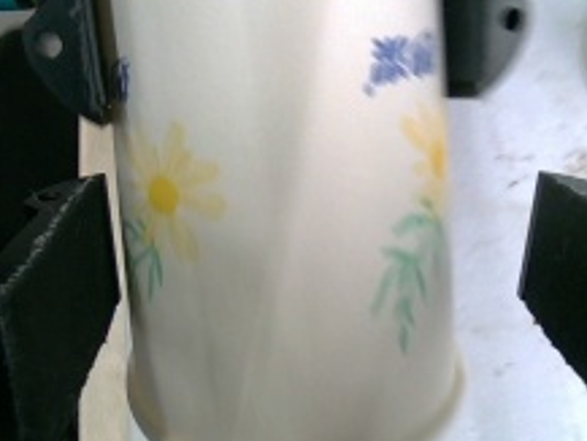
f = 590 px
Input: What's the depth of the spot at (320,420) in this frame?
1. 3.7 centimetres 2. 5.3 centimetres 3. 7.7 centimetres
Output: 3.
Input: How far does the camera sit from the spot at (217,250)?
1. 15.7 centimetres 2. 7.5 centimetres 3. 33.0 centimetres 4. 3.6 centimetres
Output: 2.
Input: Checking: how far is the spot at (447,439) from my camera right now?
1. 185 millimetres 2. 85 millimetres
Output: 1.
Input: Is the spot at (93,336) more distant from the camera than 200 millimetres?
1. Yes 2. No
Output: 2.
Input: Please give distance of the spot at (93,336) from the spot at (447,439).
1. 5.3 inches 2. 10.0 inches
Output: 1.
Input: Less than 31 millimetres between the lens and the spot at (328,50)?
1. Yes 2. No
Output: 2.
